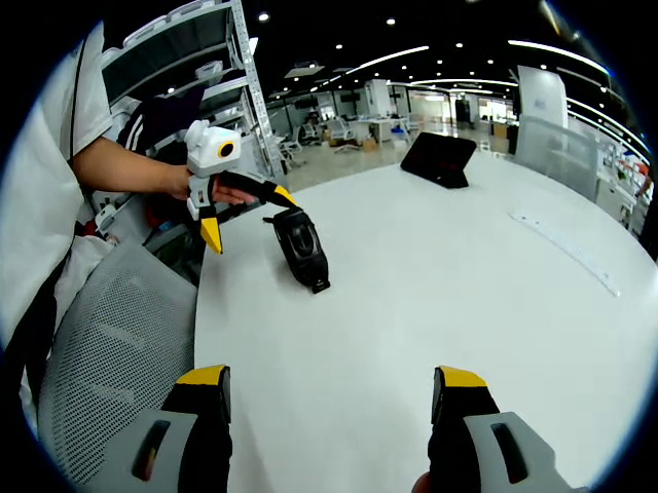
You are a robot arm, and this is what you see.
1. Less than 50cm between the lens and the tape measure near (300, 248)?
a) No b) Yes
b
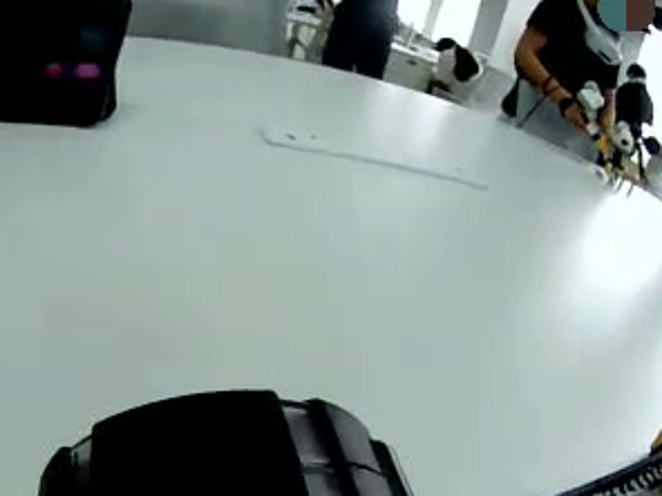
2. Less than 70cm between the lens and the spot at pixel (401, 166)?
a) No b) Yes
b
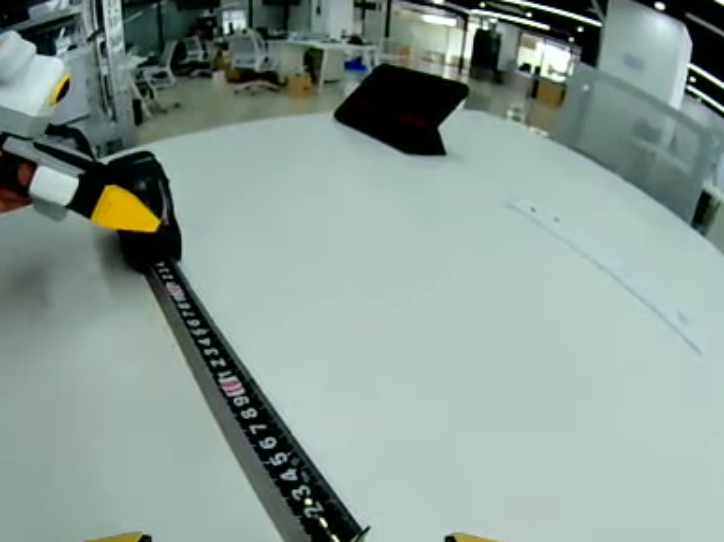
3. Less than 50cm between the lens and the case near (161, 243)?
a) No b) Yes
b
